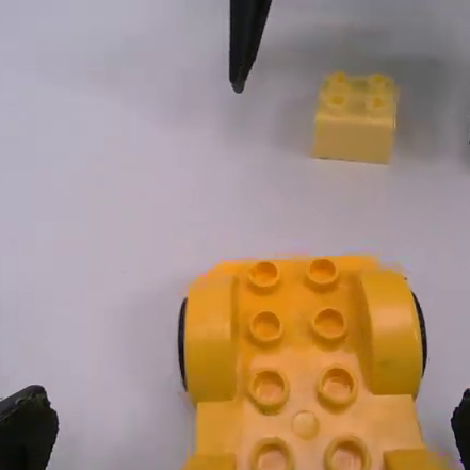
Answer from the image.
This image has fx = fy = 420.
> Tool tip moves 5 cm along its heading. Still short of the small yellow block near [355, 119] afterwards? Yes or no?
Yes
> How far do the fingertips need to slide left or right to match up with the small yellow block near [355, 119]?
Around 4 cm right.
